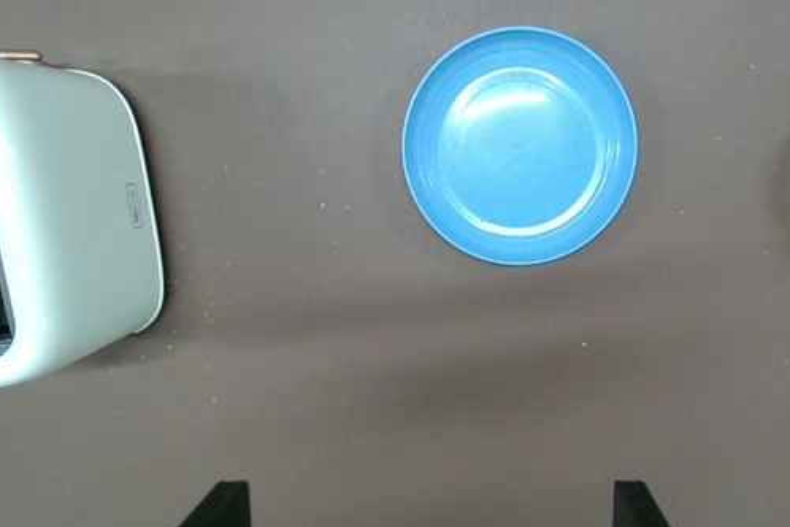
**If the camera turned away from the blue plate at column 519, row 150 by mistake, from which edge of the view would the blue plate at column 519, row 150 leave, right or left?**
right

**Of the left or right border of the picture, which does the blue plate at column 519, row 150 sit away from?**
left

